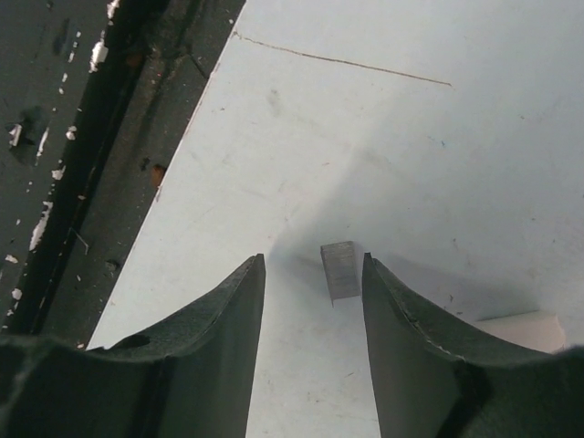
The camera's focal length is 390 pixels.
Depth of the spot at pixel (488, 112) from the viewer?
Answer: ~0.135 metres
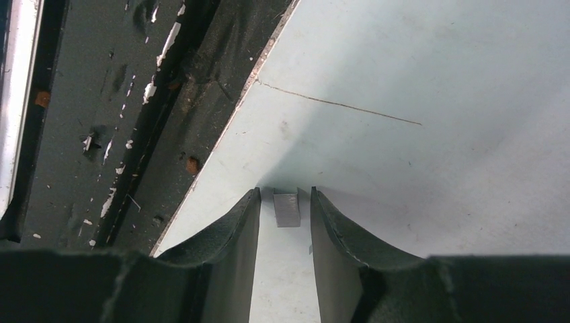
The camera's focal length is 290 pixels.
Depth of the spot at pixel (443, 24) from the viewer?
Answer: ~0.109 metres
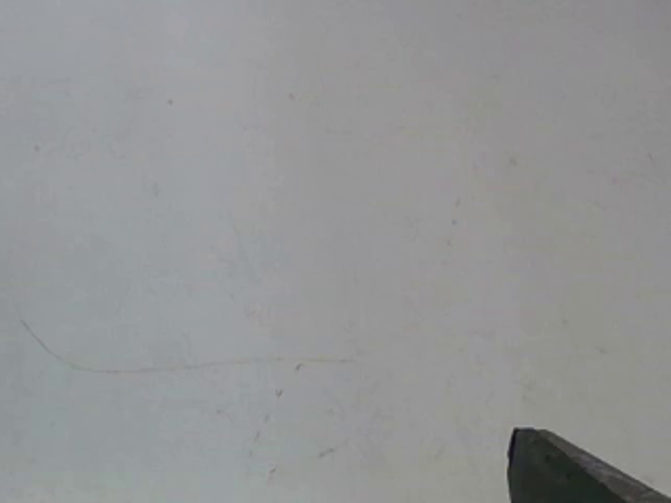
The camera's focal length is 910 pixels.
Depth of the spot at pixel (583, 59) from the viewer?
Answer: ~0.660 metres
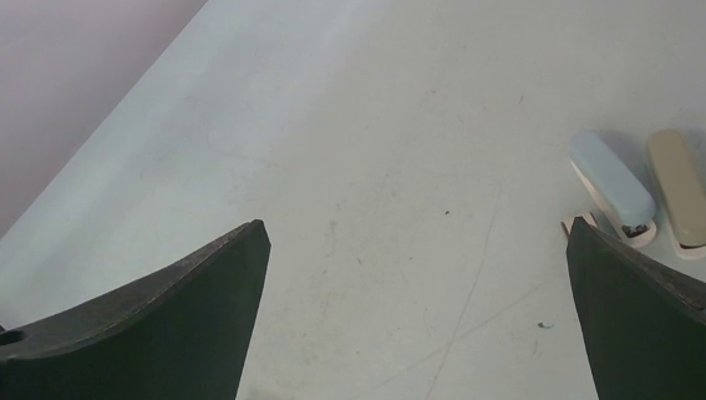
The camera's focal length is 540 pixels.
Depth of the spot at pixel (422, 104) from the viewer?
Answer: ~0.599 metres
